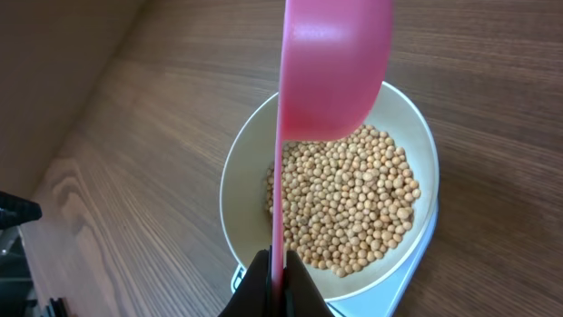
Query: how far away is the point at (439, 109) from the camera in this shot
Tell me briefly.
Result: The depth is 27.8 cm.
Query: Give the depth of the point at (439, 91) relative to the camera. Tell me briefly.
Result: About 28.4 cm from the camera.
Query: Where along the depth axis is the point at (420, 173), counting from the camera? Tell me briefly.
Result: I'd say 21.8 cm.
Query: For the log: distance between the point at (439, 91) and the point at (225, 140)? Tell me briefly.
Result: Estimated: 27.6 cm.
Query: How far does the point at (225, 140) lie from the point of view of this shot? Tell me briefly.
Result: It's 42.6 cm away.
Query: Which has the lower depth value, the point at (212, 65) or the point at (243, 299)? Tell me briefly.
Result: The point at (243, 299) sits closer.
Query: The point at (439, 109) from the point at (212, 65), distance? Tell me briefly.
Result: Around 37.4 cm.
